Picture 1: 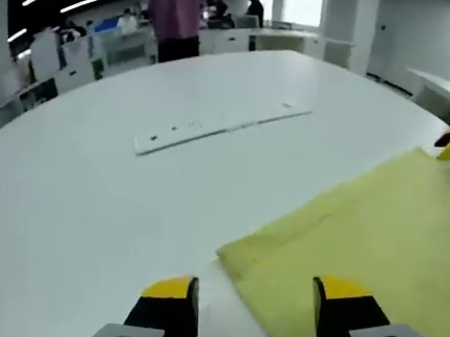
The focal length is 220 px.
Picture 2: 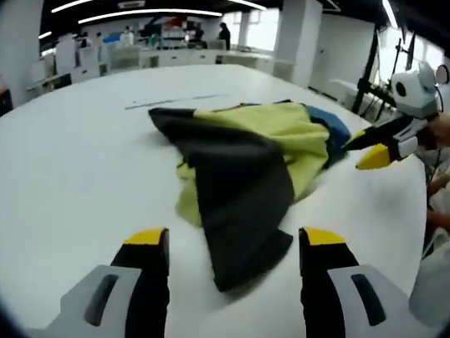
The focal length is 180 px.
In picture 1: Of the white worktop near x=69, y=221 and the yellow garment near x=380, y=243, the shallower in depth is the yellow garment.
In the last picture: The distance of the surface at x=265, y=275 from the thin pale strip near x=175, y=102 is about 0.40 m.
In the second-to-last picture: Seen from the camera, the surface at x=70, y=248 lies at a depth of 0.17 m.
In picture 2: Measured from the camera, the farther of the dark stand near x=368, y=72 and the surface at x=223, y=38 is the surface at x=223, y=38.
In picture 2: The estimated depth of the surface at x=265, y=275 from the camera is 0.12 m.
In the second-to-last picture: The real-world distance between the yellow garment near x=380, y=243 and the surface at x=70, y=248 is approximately 0.29 m.
